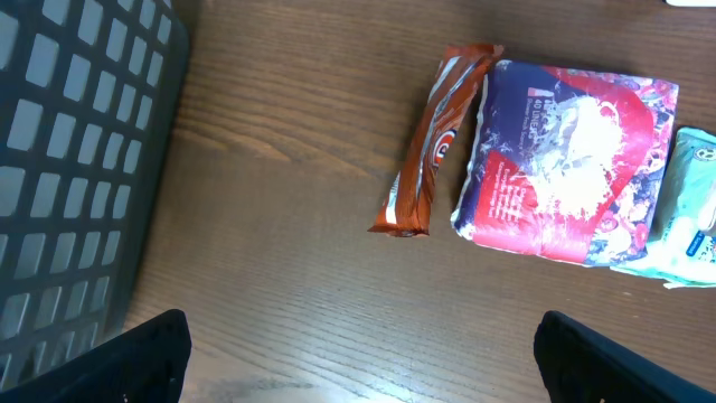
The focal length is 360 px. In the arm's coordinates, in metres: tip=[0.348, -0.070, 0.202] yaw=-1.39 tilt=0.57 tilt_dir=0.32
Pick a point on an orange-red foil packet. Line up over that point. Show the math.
Orange-red foil packet: at (404, 217)
Spot straight below the gripper: (382, 270)
Gap right in the picture ≈ 0.018 m
Gap up in the picture ≈ 0.041 m
Picture right, in the arm's axes = (cos(yaw), sin(yaw)) = (cos(-1.39), sin(-1.39)) = (0.180, -0.984)
Picture up, in the arm's axes = (-sin(yaw), cos(yaw)) = (0.984, 0.180)
Move = gap right × picture right + gap up × picture up = 0.018 × (0.180, -0.984) + 0.041 × (0.984, 0.180) = (0.044, -0.010) m
New position = tip + move = (0.348, -0.070) + (0.044, -0.010) = (0.392, -0.080) m
Distance to move = √(0.044² + (-0.010)²) = 0.045 m
Lined up before moving (within 0.02 m)? 0.045 ≥ 0.02, so no
